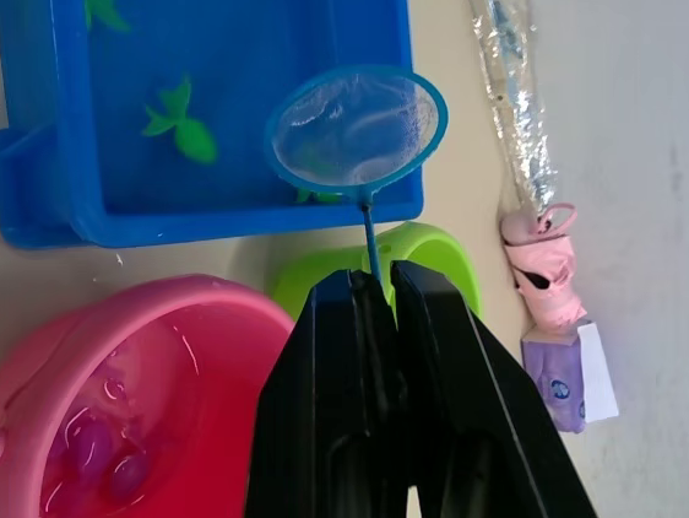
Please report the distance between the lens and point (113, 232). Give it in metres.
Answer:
0.150 m
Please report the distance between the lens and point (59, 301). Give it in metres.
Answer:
0.184 m
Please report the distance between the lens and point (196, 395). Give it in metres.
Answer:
0.212 m
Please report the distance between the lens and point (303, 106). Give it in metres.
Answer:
0.206 m
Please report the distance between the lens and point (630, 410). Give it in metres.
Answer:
0.662 m
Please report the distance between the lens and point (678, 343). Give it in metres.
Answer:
0.618 m
